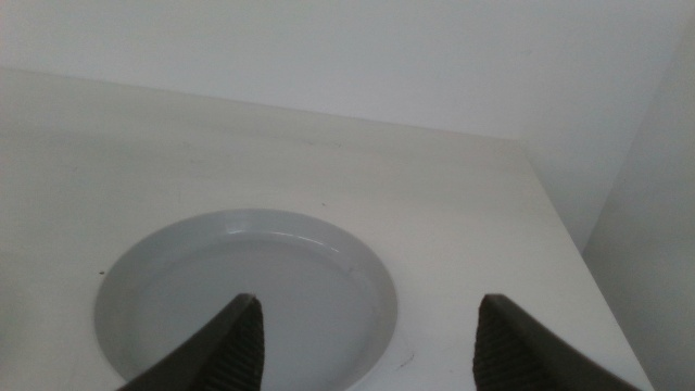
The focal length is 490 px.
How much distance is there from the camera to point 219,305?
1.062 feet

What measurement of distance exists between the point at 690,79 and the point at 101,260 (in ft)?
2.005

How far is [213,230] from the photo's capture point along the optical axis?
376mm

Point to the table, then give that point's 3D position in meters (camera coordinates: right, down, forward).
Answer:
(434, 185), at (0.090, -0.010, 0.509)

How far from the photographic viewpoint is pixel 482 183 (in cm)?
52.8

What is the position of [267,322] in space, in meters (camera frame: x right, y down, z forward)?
(-0.052, 0.082, 0.317)

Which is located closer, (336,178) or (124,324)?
(124,324)

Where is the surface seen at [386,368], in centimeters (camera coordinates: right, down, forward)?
(2.3, 10.6, 30.0)

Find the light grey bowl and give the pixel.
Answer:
[251,287]

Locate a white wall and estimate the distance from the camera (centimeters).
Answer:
(327, 54), 59.5 centimeters

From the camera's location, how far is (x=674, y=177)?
54.8 centimetres

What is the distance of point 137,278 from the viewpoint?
1.076ft

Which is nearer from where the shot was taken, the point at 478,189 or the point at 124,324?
the point at 124,324

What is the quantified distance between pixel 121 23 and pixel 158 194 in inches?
11.18

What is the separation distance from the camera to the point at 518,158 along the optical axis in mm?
595

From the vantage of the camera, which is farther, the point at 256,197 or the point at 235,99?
the point at 235,99

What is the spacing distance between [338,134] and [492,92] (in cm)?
20.0

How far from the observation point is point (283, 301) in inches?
13.15

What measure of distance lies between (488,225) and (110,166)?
13.90 inches

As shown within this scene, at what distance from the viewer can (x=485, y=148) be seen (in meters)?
0.607
